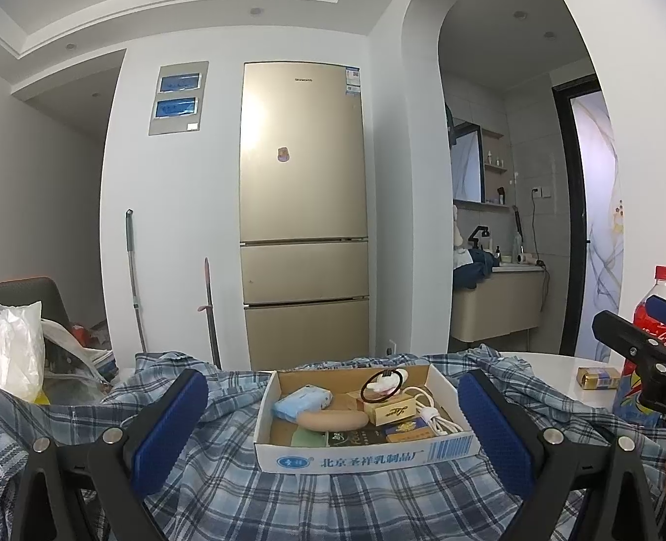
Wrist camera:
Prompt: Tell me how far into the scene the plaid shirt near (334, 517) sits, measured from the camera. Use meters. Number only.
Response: 0.193

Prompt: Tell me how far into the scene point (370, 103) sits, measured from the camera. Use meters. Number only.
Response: 1.739

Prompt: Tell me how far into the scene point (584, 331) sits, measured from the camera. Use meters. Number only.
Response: 1.469

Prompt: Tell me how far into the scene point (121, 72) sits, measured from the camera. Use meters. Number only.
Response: 1.297

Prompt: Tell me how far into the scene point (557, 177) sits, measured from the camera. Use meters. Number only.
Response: 1.621

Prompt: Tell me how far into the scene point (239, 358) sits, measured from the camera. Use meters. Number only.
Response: 1.666

